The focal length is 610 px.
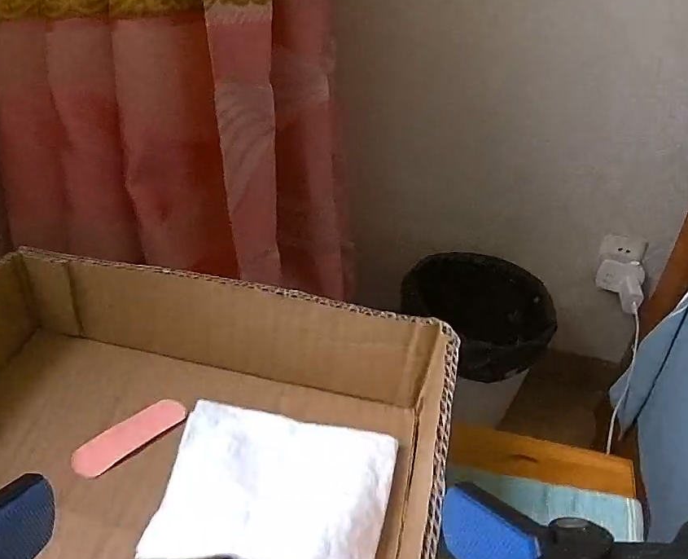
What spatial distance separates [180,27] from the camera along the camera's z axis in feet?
1.67

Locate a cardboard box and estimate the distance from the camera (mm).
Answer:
[435,404], 267 mm

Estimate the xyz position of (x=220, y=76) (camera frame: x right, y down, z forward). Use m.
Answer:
(-0.110, -0.192, 0.538)

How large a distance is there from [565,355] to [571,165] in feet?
1.30

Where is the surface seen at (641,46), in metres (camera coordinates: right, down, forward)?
(0.465, -0.362, 0.805)

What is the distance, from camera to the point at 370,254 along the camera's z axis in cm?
107.4

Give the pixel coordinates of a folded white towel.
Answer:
[272, 498]

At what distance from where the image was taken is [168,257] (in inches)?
24.57

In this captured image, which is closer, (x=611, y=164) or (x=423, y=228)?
(x=611, y=164)

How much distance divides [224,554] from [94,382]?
5.61 inches

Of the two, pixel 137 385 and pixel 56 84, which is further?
pixel 56 84

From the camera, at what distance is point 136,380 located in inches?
12.75

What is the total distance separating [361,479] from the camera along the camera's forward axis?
27.6cm

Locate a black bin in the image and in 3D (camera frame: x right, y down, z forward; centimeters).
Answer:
[479, 319], at (23.6, 6.5, 103.2)

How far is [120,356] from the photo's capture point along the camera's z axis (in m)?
0.34

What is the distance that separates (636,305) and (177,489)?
0.94 meters

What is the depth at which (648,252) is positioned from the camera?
999 millimetres

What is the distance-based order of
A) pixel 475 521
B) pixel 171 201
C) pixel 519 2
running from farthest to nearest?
pixel 519 2 → pixel 171 201 → pixel 475 521

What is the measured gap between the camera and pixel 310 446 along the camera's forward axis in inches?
11.44

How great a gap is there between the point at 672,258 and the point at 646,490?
37.0 cm

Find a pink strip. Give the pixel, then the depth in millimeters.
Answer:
(129, 449), 283 millimeters
